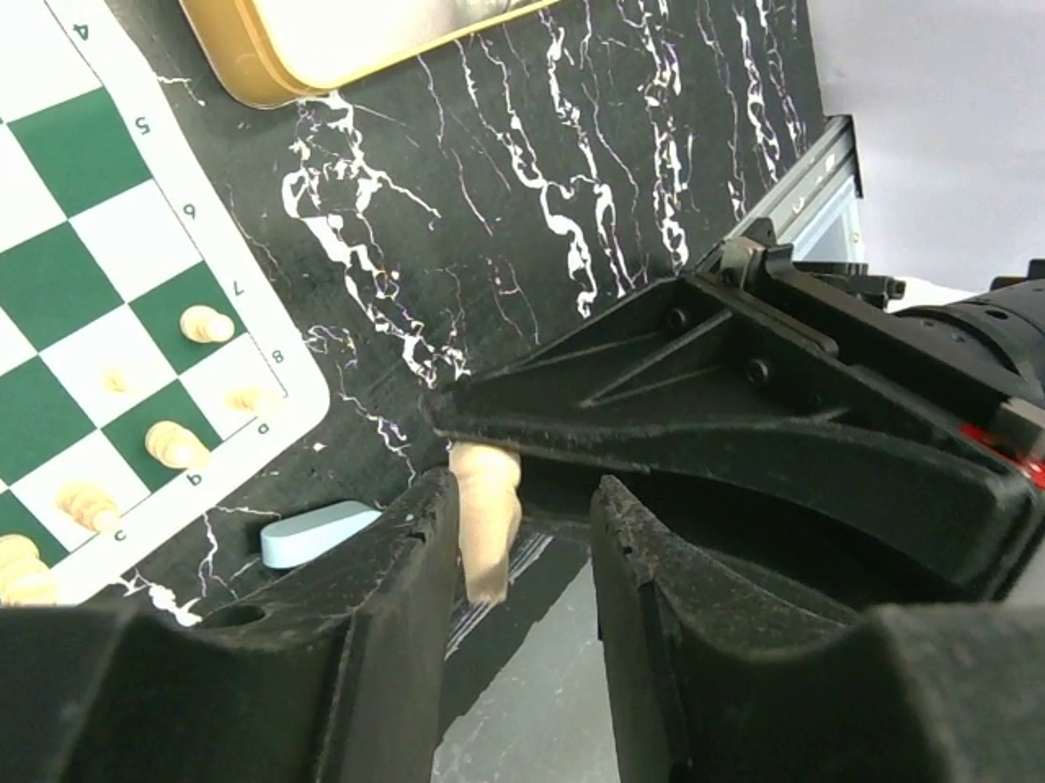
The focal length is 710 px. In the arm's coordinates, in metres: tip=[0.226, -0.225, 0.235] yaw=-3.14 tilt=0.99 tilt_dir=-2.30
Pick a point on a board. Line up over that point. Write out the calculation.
Board: at (48, 232)
Spot straight below the gripper: (479, 469)
Offset right in the image ≈ -0.034 m
Offset up in the image ≈ 0.055 m
Image right, in the arm's axes = (cos(yaw), sin(yaw)) = (cos(-3.14), sin(-3.14)) = (-1.000, -0.002)
Image up, in the arm's axes = (-sin(yaw), cos(yaw)) = (0.002, -1.000)
Move = offset right × image right + offset up × image up = -0.034 × (-1.000, -0.002) + 0.055 × (0.002, -1.000) = (0.034, -0.055) m
Goal = tip + move = (0.226, -0.225) + (0.034, -0.055) = (0.260, -0.280) m
Distance to move = √(0.034² + (-0.055)²) = 0.065 m
Lined up already (within 0.02 m)? 0.065 ≥ 0.02, so no
